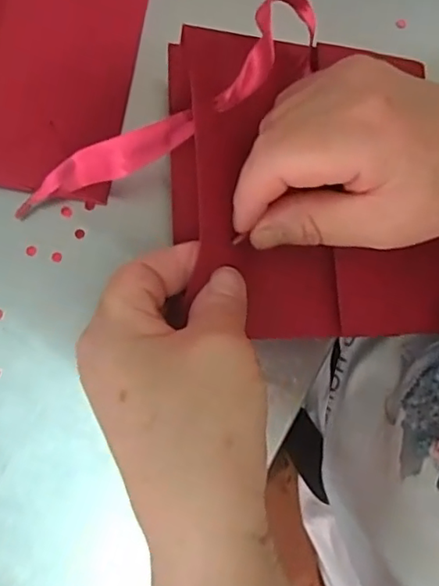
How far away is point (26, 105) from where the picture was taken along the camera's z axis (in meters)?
0.263

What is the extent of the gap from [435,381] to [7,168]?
22.1 centimetres

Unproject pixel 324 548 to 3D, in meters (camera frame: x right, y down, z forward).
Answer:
(0.063, 0.155, 0.383)

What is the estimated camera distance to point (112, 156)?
0.812 feet

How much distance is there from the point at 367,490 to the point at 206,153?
0.169m

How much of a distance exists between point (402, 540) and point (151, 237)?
0.164m

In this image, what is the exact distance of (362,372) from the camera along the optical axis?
30.7cm

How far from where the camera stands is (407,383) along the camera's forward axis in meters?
0.281

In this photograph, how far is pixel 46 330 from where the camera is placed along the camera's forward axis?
268 mm

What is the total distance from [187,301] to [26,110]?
126 millimetres

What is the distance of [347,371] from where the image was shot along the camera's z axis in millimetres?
314

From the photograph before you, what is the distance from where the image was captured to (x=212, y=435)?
0.186m

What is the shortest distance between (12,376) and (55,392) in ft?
0.072

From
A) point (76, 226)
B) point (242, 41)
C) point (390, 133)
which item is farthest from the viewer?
point (76, 226)

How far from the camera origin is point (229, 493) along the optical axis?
0.183 m

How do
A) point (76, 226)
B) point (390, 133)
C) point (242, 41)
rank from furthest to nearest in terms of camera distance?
point (76, 226) > point (242, 41) > point (390, 133)

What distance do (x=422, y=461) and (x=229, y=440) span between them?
95mm

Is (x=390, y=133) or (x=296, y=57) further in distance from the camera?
(x=296, y=57)

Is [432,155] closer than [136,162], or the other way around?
[432,155]

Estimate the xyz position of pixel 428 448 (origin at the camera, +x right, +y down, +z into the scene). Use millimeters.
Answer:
(81, 59, 242)

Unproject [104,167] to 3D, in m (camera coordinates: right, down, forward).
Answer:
(-0.054, -0.058, 0.252)

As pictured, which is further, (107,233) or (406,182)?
(107,233)

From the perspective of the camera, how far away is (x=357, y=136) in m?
0.198
